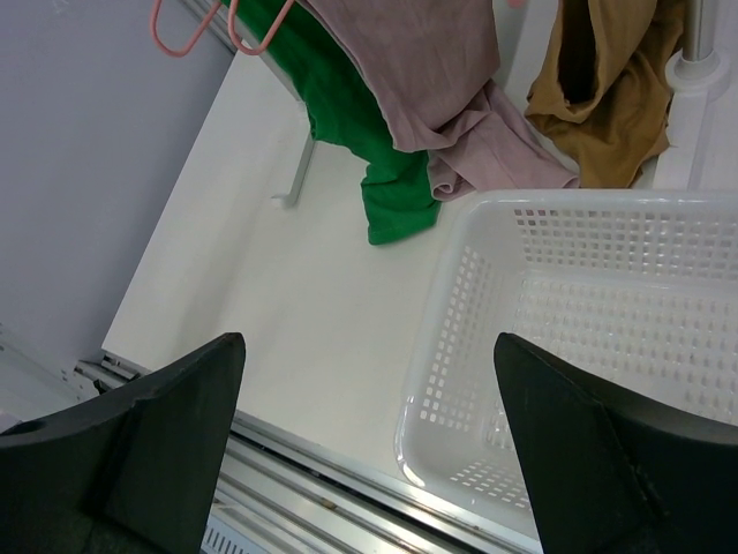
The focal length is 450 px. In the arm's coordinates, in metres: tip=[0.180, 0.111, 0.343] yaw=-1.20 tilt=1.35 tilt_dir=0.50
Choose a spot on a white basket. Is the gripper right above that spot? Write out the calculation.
White basket: at (618, 282)
Where the gripper would land: (548, 438)
Offset right in the picture ≈ 0.087 m
Offset up in the picture ≈ 0.137 m
Picture right, in the arm's axes = (cos(yaw), sin(yaw)) = (cos(-1.20), sin(-1.20)) = (0.362, -0.932)
Picture up, in the arm's axes = (-sin(yaw), cos(yaw)) = (0.932, 0.362)
Move = offset right × picture right + offset up × picture up = 0.087 × (0.362, -0.932) + 0.137 × (0.932, 0.362) = (0.159, -0.031) m
New position = tip + move = (0.180, 0.111) + (0.159, -0.031) = (0.339, 0.080) m
Distance to move = √(0.159² + (-0.031)²) = 0.162 m
Lined up (within 0.02 m)? 0.162 ≥ 0.02, so no
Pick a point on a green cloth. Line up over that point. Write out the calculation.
Green cloth: at (400, 208)
Where the gripper would land: (548, 438)
Offset right in the picture ≈ -0.127 m
Offset up in the picture ≈ 0.276 m
Picture right, in the arm's axes = (cos(yaw), sin(yaw)) = (cos(-1.20), sin(-1.20)) = (0.362, -0.932)
Picture up, in the arm's axes = (-sin(yaw), cos(yaw)) = (0.932, 0.362)
Move = offset right × picture right + offset up × picture up = -0.127 × (0.362, -0.932) + 0.276 × (0.932, 0.362) = (0.211, 0.218) m
New position = tip + move = (0.180, 0.111) + (0.211, 0.218) = (0.391, 0.329) m
Distance to move = √(0.211² + 0.218²) = 0.303 m
Already lined up (within 0.02 m)? 0.303 ≥ 0.02, so no
